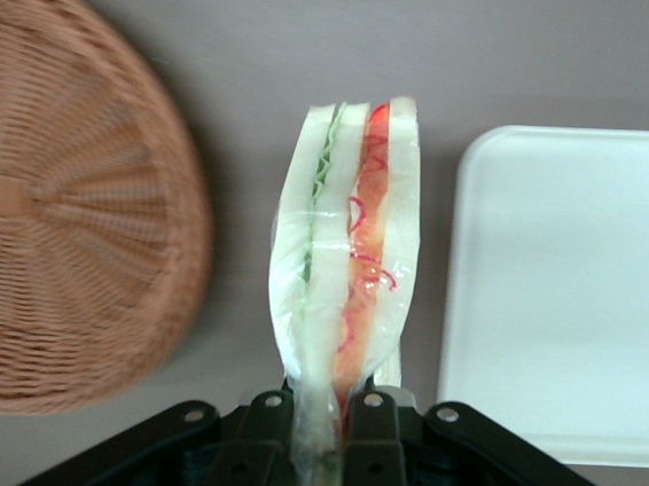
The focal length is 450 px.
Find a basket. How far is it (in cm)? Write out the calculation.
Location: (80, 205)
Edge pixels: (106, 23), (106, 397)
Apparent size = 397 - 23 = 374 px
Physical size ≈ 23.5 cm
Depth = focal length × physical size / apparent size = 450 × 23.5 / 374 = 28.3 cm
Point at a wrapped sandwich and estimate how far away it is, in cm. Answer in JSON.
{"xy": [348, 251], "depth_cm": 13.3}
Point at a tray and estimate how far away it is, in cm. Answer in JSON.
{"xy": [596, 285], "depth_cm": 32.4}
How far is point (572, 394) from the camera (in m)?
0.349
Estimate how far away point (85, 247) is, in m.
0.314
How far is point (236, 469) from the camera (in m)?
0.085
